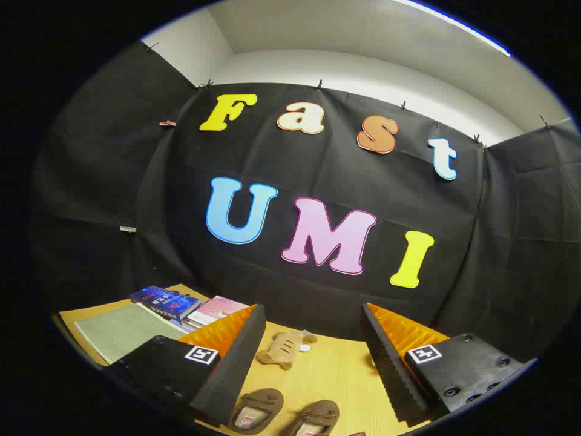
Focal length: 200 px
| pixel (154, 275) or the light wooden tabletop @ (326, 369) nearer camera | light wooden tabletop @ (326, 369) |
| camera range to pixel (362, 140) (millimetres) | 802 |
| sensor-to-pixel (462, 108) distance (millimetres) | 722 |
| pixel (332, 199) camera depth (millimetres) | 789 |
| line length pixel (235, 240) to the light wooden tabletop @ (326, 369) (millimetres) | 687 |
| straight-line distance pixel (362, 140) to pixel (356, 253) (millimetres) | 577 |
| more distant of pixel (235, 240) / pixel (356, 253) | pixel (235, 240) |
